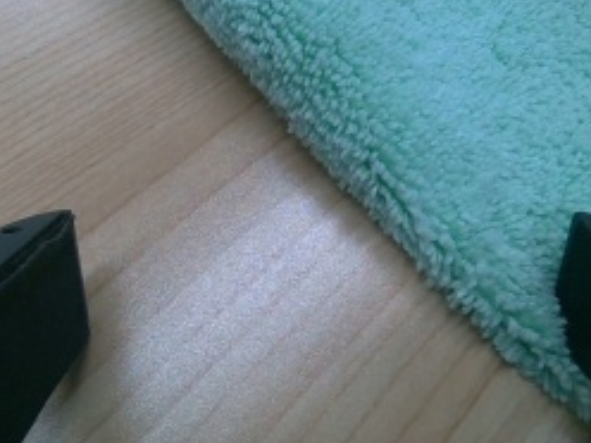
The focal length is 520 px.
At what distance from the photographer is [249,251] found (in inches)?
4.09

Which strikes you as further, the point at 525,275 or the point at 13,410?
the point at 525,275

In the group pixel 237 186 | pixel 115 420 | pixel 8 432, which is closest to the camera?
pixel 8 432

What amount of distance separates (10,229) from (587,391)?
3.76 inches

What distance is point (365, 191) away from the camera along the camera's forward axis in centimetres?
9.9

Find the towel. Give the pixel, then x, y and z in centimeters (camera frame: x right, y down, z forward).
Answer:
(554,101), at (5.3, -2.5, 10.8)

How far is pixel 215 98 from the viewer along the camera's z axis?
0.396ft

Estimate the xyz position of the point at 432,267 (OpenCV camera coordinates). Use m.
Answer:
(0.025, 0.008, 0.094)

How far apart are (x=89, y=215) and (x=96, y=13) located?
58 millimetres

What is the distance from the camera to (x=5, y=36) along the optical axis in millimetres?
127

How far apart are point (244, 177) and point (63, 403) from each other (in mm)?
56

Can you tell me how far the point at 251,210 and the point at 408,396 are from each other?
48mm

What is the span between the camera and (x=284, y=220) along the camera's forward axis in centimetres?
10.7

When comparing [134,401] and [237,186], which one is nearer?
[134,401]

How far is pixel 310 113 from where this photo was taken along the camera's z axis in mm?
101

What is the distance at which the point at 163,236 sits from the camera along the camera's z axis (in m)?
0.105

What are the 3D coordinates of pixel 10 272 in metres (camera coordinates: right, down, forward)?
(-0.039, 0.007, 0.069)

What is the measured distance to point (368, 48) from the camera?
0.105 metres
